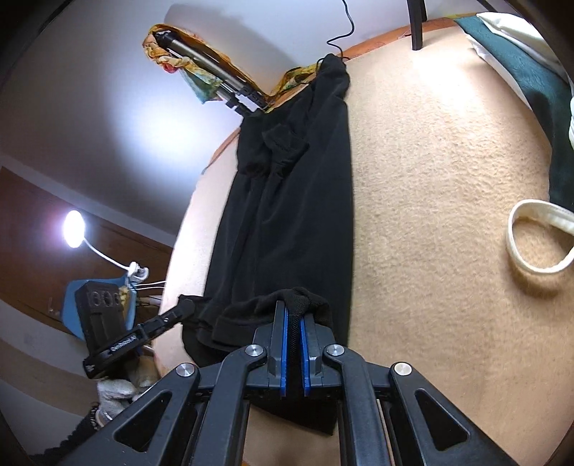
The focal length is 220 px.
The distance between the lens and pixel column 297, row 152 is 8.4 in.
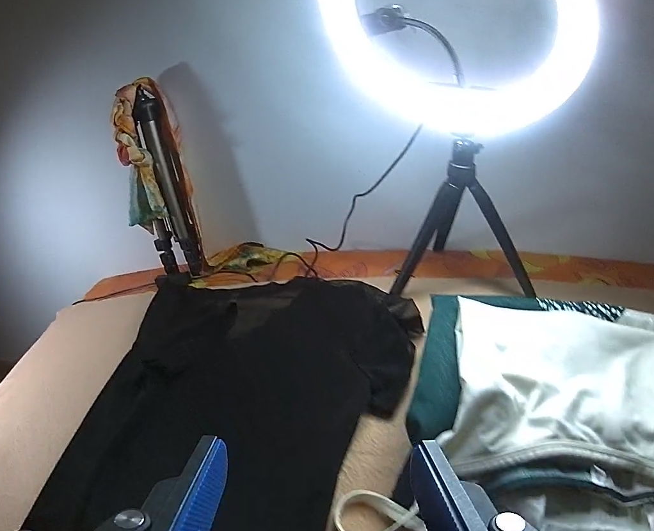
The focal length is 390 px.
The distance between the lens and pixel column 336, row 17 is 13.4 in.
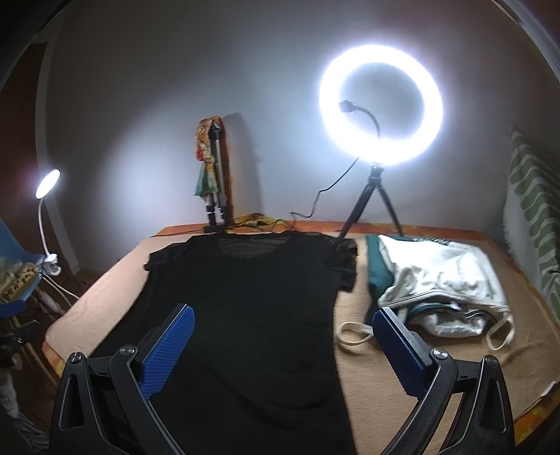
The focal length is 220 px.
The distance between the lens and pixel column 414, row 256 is 12.3 in.
